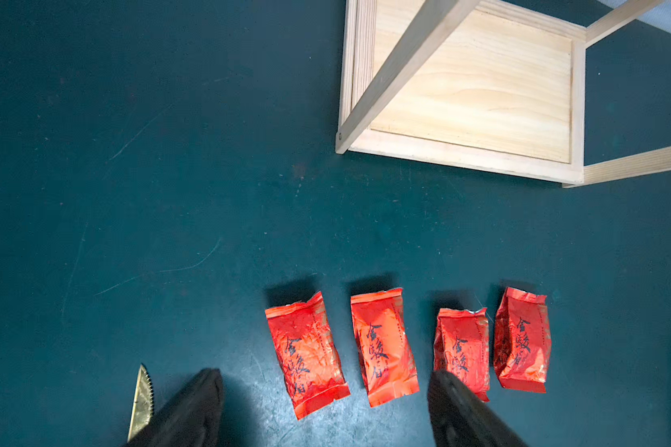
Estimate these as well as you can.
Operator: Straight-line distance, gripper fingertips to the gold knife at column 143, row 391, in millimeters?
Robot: Around 225 mm
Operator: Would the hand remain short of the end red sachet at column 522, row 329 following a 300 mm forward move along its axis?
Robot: No
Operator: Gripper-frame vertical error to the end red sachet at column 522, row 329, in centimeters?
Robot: Down: 13.2 cm
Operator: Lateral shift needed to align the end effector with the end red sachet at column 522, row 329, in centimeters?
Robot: Right: 21.4 cm
